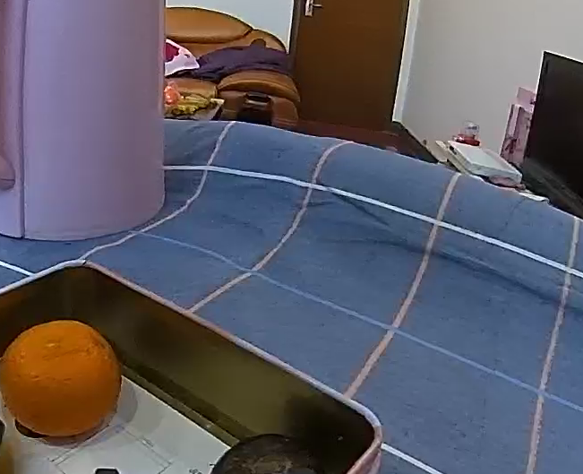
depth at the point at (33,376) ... 17.2 centimeters
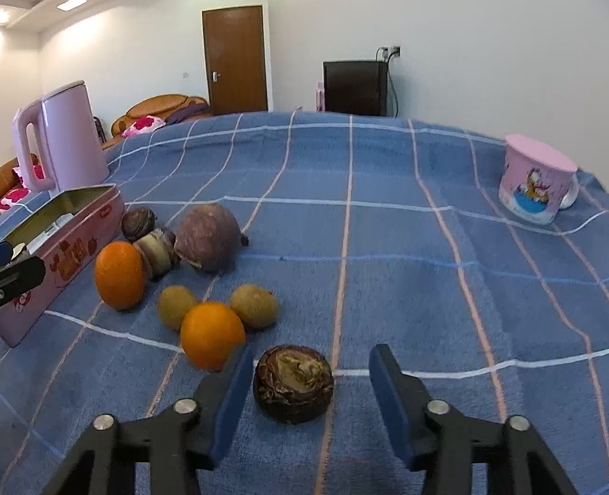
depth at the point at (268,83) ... 392.7 centimeters
